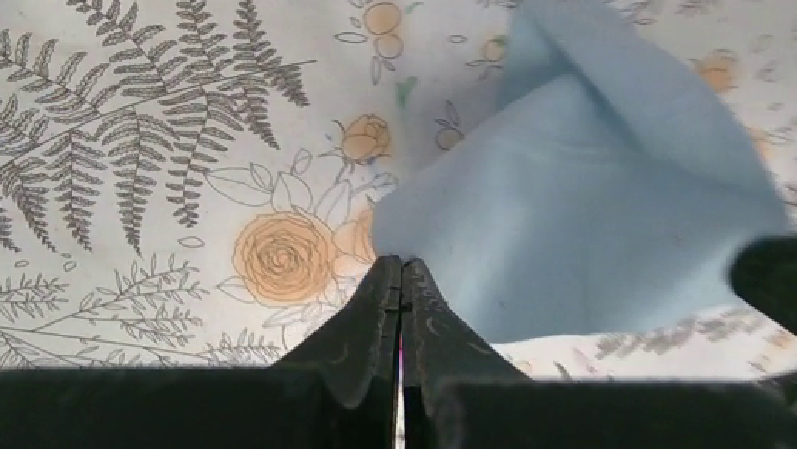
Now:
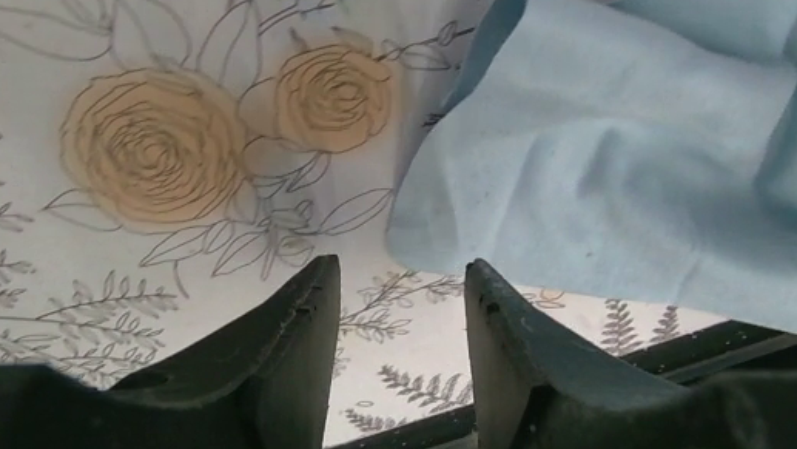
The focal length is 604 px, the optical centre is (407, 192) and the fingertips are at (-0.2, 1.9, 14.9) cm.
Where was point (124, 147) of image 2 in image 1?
[267, 254]
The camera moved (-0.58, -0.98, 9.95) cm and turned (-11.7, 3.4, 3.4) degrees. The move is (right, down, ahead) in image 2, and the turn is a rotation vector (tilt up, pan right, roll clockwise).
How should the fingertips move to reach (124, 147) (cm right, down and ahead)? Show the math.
Same point in image 1: (267, 254)
Lens distortion: small
Corrected for the turn = (267, 254) rotated by (11.7, -3.4, -3.4) degrees = (229, 140)
Disparity in x = 229 - 124 = 105 px
Pixels from centre = 229 - 407 = -178 px
Depth = (focal length * move right - pixels from centre * move ahead) / disparity = (604 * (-0.58) - (-178) * 9.95) / 105 = (-350.32 - (-1771.1)) / 105 = 1420.78 / 105 = 13.5 cm
Right of the camera = (x - centre x) * depth / focal length = (124 - 407) * 13.5 / 604 = -6.3 cm
Down from the camera = (y - centre y) * depth / focal length = (147 - 192) * 13.5 / 604 = -1.0 cm
From the fingertips = (right, down, depth) - fingertips = (-6.3, -1.0, 13.5) - (-0.2, 1.9, 14.9) = (-6.1, -2.9, -1.4) cm
Would closing now pinch that exact spot? no
